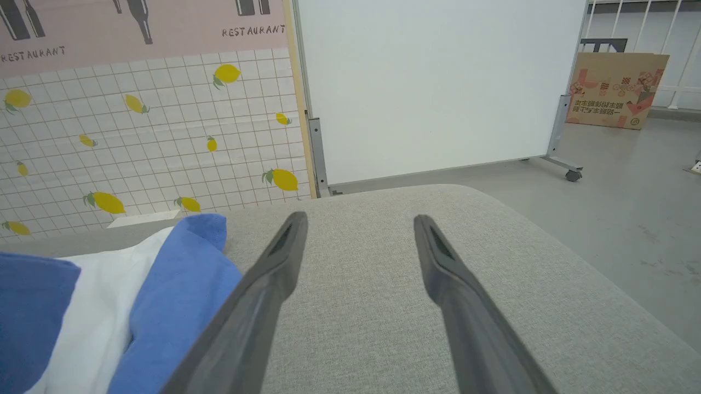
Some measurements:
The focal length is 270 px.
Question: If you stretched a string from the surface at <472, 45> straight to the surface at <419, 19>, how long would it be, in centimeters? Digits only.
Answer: 23.3

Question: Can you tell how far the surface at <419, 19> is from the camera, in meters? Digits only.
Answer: 0.935

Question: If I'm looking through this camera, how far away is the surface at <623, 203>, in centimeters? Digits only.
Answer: 103.4

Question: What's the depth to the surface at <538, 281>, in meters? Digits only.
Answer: 0.278

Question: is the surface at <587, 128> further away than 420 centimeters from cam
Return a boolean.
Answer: false

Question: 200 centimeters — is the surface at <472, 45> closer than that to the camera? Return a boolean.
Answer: true

